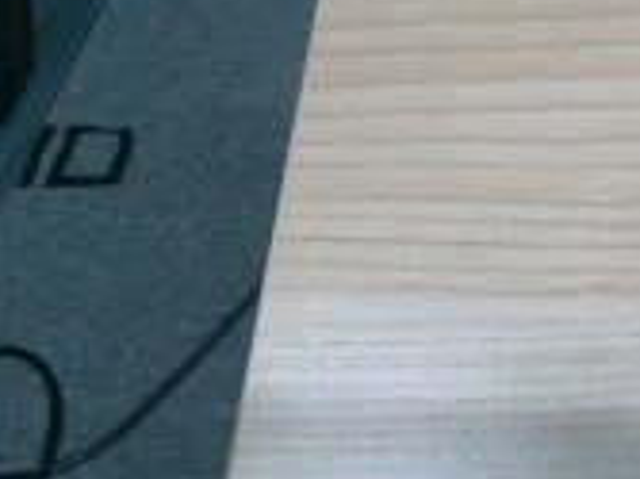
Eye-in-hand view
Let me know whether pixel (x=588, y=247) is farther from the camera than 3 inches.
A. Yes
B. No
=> A
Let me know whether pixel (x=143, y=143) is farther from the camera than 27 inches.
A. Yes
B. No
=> A
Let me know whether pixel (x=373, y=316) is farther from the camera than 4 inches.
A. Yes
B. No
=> A
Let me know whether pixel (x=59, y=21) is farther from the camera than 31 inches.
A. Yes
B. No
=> A
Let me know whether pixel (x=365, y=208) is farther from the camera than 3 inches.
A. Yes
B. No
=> A
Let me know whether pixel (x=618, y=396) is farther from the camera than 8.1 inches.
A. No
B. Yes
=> A
